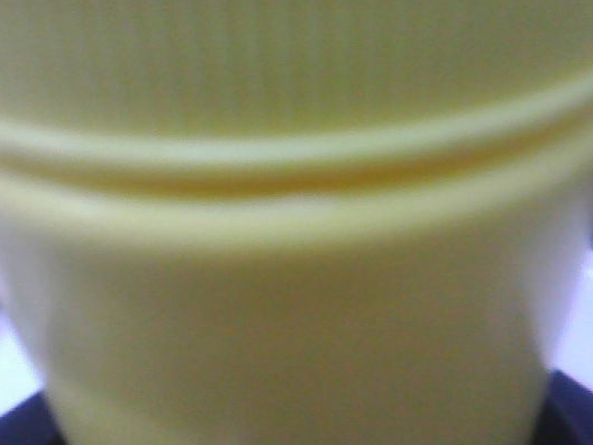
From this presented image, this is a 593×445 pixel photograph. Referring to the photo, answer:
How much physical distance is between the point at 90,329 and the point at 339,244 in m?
0.04

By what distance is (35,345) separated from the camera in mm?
94

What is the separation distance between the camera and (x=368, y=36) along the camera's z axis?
0.10 meters

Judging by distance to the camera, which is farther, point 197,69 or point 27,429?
point 197,69

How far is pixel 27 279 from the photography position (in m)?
0.10

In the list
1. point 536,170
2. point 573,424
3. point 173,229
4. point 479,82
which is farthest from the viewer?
point 536,170

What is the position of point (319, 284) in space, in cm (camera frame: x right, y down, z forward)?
(0.4, 1.0, 8.6)

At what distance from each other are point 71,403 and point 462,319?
0.207ft

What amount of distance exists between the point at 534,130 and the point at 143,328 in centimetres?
10.0

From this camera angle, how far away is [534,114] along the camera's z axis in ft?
0.42

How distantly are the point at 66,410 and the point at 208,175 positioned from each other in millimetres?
45

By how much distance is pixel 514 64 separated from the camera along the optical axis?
116 millimetres

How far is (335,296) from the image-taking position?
85mm

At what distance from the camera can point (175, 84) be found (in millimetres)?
101

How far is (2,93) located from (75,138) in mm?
17

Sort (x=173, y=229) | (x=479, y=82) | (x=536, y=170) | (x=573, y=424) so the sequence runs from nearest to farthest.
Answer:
(x=573, y=424) < (x=173, y=229) < (x=479, y=82) < (x=536, y=170)

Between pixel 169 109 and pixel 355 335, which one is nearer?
pixel 355 335

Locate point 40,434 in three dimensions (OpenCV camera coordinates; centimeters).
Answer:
(-3.1, 2.6, 6.9)

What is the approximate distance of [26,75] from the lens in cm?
10.4

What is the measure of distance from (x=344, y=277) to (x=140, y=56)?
0.177ft

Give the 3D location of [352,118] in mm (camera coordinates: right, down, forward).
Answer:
(11, -20, 106)

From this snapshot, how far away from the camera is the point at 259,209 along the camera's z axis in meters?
0.09
